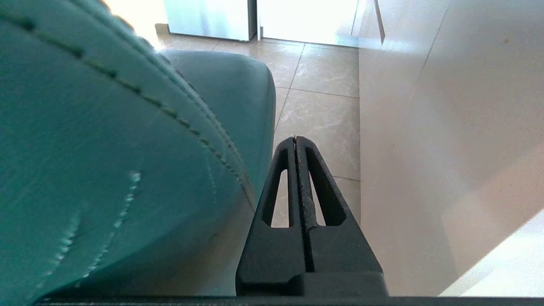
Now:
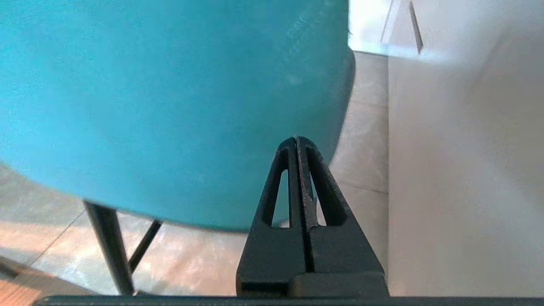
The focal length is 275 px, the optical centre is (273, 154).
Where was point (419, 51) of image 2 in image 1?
[382, 41]
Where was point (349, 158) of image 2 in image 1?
[324, 149]
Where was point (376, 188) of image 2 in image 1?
[350, 176]
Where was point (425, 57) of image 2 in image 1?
[387, 46]
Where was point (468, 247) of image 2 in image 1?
[421, 219]
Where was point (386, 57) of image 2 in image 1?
[356, 49]
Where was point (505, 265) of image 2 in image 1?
[447, 230]
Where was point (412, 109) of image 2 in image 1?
[377, 97]
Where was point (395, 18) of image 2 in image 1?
[363, 11]
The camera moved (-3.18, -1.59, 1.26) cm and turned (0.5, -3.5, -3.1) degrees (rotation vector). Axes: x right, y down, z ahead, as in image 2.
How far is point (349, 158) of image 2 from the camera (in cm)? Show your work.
In image 1: (324, 149)
Lens distortion: small
With the camera's turn undone = (324, 149) rotated by (-0.5, 3.5, 3.1) degrees = (342, 155)
Shift in x = 342 - 349 = -7 px, too small to triangulate
Estimated depth ≈ 116.2 cm
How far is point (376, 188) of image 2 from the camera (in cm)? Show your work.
In image 1: (350, 176)
Lens distortion: small
With the camera's turn undone = (350, 176) rotated by (-0.5, 3.5, 3.1) degrees = (367, 184)
Shift in x = 367 - 376 = -9 px, too small to triangulate
Estimated depth ≈ 104.0 cm
